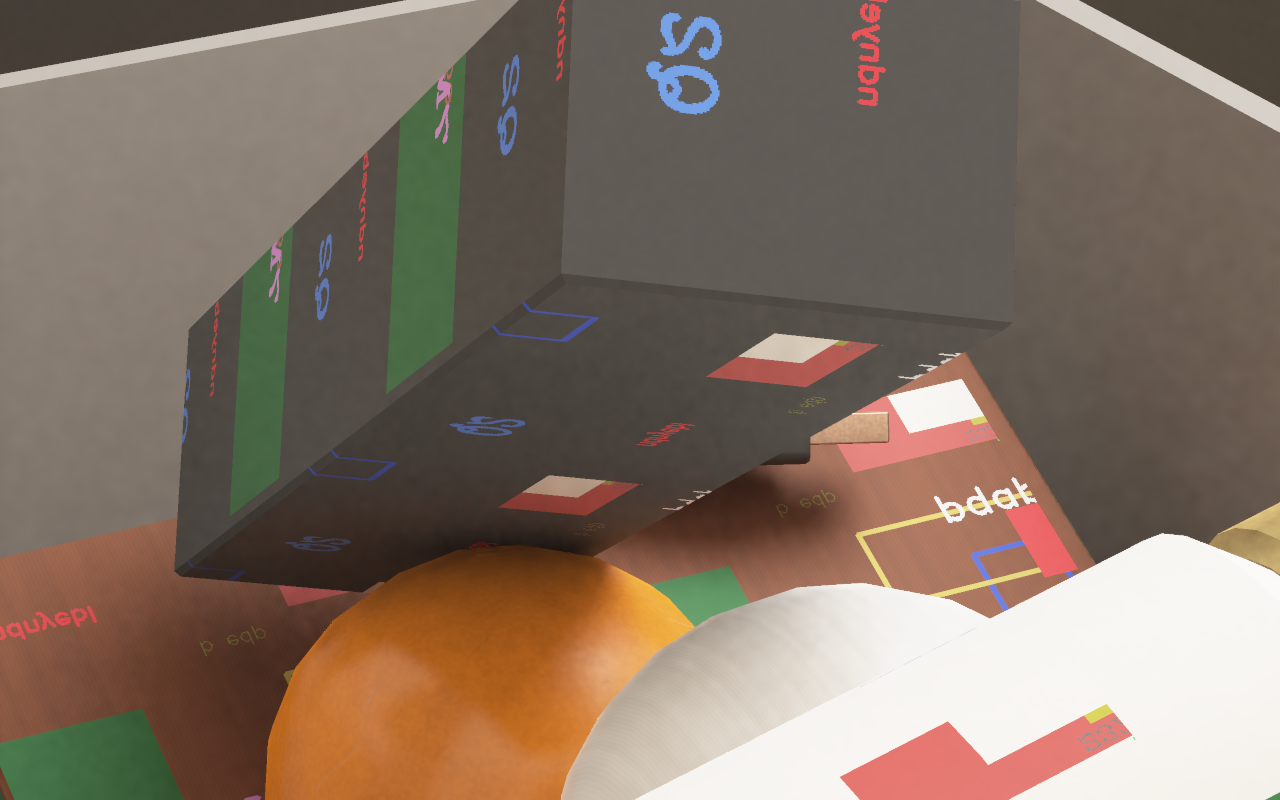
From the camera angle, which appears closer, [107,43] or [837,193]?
[837,193]

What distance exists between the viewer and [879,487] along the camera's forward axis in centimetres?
69.4

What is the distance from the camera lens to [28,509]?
2.401 feet

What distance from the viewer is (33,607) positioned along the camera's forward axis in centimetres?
65.0

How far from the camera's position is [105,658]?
646 mm

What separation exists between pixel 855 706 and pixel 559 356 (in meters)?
0.07

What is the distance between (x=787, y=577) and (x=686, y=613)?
0.69 inches

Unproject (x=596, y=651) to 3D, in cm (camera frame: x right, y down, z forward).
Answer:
(-0.5, 3.1, 57.6)

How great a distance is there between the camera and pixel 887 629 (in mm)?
498

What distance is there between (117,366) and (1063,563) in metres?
0.15

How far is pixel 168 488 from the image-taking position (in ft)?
2.43

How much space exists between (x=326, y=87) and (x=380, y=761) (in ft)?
0.60

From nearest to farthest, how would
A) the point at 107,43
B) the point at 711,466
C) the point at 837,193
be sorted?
the point at 837,193 < the point at 711,466 < the point at 107,43

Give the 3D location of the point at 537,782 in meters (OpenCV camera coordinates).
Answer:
(-0.012, 0.046, 0.567)

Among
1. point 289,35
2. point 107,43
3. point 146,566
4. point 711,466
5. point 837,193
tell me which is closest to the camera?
point 837,193

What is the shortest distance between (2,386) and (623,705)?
0.24 meters

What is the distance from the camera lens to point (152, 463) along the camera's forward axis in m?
0.74

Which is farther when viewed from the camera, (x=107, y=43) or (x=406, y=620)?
(x=107, y=43)

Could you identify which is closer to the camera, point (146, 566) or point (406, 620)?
point (406, 620)

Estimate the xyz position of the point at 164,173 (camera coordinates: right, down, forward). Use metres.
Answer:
(-0.073, -0.035, 0.722)

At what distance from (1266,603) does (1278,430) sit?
26.0 cm

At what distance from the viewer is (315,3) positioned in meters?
0.88

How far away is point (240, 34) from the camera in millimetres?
724
